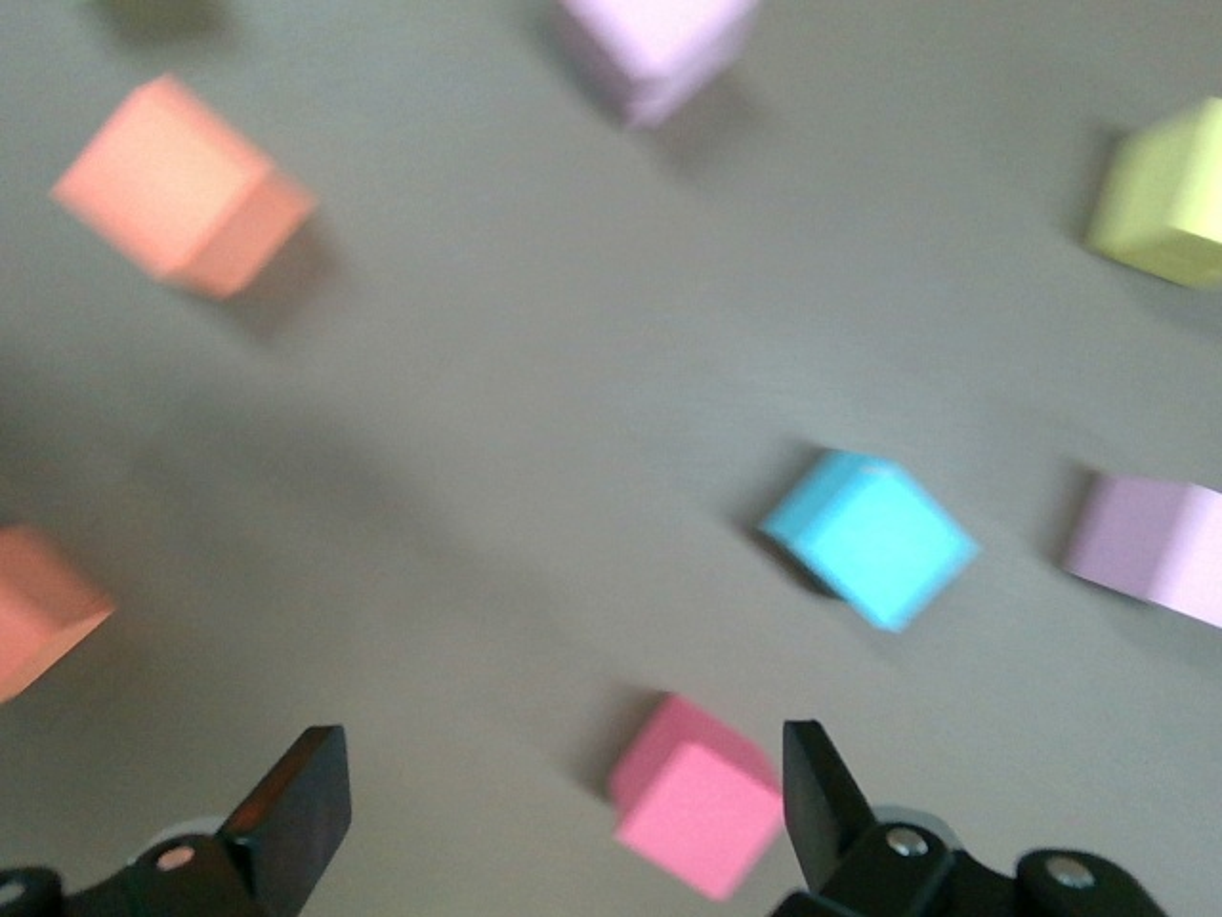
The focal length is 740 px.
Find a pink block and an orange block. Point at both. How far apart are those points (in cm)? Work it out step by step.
Pink block: at (694, 788), depth ≈ 34.5 cm
Orange block: at (172, 186), depth ≈ 31.4 cm
Offset across the image ≈ 35.4 cm
Depth offset = 34.5 - 31.4 = 3.1 cm
Distance = √(offset across the image² + depth offset²) = √(35.4² + 3.1²) = 35.5 cm
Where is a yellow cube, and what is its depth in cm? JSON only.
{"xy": [1159, 209], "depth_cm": 36.2}
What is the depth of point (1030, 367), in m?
0.405
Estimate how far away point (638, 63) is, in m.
0.327
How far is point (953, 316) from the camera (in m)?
0.401
